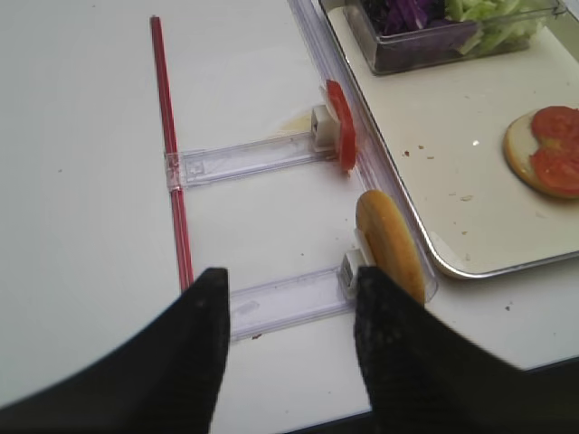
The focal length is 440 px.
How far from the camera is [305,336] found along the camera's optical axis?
0.32 meters

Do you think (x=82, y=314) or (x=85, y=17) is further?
(x=85, y=17)

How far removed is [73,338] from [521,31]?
0.49m

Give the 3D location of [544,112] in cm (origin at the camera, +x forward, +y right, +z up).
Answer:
(40.4, 22.9, 7.6)

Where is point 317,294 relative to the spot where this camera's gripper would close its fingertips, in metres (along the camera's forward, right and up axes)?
(0.215, 0.020, -0.046)

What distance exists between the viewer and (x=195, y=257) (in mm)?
354

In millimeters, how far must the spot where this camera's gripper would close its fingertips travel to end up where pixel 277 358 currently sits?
210

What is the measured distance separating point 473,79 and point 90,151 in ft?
1.25

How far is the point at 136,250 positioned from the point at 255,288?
10.3 centimetres

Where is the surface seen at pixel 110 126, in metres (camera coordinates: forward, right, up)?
(0.429, -0.173, 0.068)

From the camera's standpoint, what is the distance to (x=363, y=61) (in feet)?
1.55

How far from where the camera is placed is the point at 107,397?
0.06 meters

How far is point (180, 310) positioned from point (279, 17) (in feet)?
1.58

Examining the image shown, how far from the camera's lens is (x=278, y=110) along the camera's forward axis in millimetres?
437

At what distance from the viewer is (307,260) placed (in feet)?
1.15

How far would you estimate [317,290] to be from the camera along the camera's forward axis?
337mm

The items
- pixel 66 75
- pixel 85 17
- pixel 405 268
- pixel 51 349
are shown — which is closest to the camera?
pixel 405 268

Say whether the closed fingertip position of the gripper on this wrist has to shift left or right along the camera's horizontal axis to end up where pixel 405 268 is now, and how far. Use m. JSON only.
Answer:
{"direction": "right", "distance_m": 0.064}

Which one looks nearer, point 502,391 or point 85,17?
point 502,391

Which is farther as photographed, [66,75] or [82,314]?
[66,75]

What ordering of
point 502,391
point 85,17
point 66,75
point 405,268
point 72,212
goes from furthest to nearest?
point 85,17
point 66,75
point 72,212
point 405,268
point 502,391

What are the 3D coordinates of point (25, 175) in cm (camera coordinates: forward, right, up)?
(39.9, -23.6, 1.8)

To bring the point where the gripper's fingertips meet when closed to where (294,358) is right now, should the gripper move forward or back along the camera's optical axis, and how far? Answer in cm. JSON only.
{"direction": "forward", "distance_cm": 19.1}

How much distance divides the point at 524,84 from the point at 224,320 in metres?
0.44

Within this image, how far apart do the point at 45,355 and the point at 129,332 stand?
5.9 cm

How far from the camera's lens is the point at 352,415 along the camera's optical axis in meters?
0.29

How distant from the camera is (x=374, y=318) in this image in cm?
9.9
